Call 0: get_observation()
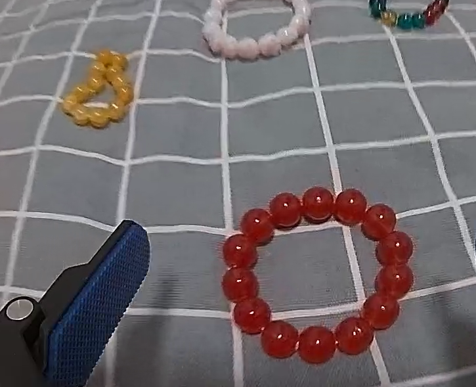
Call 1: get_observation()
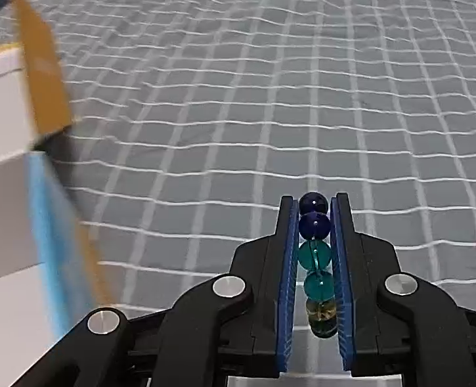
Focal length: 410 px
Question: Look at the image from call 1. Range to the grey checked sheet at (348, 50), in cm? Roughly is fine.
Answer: 52 centimetres.

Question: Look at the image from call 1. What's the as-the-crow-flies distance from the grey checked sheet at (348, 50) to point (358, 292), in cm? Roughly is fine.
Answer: 51 centimetres.

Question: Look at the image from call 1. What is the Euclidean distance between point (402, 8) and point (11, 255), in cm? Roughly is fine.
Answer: 66 centimetres.

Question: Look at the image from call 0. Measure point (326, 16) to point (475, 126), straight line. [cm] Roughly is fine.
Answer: 11 centimetres.

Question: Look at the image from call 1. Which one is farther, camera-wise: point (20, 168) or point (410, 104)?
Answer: Point (410, 104).

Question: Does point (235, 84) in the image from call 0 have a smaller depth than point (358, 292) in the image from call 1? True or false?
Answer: False.

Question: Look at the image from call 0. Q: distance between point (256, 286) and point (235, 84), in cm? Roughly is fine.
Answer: 11 centimetres.

